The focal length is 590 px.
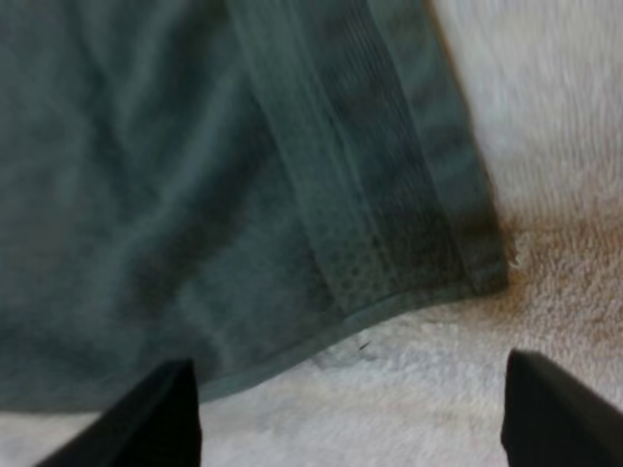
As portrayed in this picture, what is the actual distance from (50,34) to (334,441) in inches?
8.64

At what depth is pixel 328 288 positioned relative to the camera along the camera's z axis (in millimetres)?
233

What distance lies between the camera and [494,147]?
0.217m

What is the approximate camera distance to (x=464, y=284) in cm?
22.3

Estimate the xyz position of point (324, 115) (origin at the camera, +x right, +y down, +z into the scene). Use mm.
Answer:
(2, -50, 231)

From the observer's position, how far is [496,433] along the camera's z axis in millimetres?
222

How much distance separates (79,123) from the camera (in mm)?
270

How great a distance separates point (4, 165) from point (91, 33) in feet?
0.233

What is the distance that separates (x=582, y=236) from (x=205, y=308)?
5.94 inches

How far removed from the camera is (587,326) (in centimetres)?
20.9

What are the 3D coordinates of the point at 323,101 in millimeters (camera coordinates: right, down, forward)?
(2, -55, 231)

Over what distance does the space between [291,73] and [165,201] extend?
3.01 inches

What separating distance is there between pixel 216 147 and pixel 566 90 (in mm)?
132

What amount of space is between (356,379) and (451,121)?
0.353ft

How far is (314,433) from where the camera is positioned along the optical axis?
24.7 cm

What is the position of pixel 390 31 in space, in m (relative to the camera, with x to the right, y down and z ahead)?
(0.027, -0.080, 0.224)

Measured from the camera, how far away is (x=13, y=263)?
0.271 m

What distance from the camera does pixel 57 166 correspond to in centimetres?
27.6
